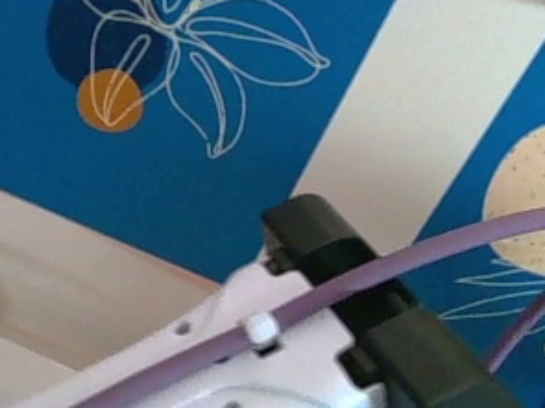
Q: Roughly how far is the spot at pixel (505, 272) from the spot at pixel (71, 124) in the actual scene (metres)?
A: 0.431 metres.
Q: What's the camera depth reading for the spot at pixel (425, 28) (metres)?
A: 0.626 metres.
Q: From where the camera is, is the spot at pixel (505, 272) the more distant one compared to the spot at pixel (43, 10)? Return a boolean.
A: True
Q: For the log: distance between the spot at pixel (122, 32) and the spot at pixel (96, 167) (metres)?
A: 0.132 metres.
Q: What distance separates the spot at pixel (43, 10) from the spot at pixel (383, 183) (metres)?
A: 0.341 metres.
